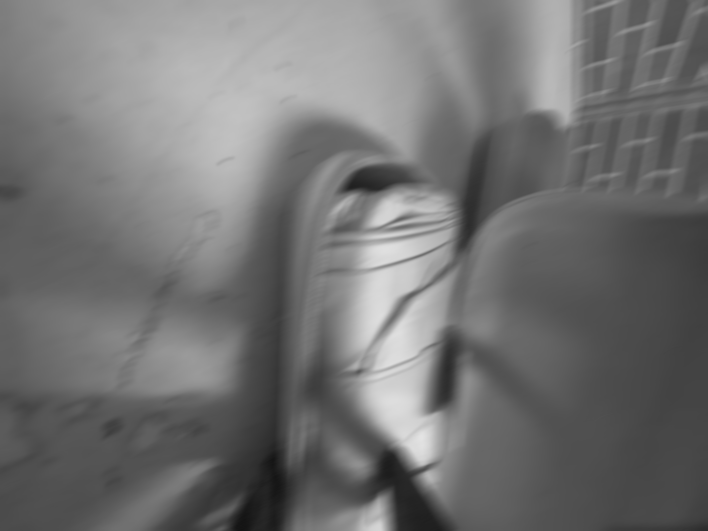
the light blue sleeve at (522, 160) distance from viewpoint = 18.6 cm
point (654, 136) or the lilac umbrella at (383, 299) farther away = point (654, 136)
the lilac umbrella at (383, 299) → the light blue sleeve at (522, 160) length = 15.2 cm
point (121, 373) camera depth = 6.1 cm
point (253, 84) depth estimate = 7.9 cm
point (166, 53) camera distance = 6.3 cm
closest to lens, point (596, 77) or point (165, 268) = point (165, 268)
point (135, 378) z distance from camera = 6.3 cm
